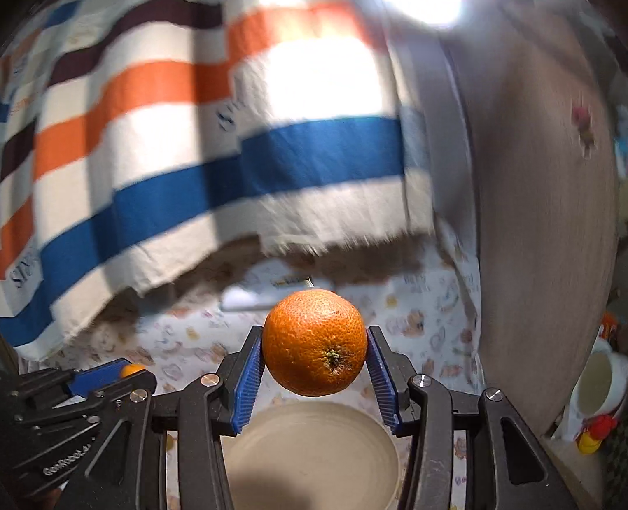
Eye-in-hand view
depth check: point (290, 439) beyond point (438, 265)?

nope

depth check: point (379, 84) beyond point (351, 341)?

yep

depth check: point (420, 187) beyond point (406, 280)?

nope

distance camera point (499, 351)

24.7 centimetres

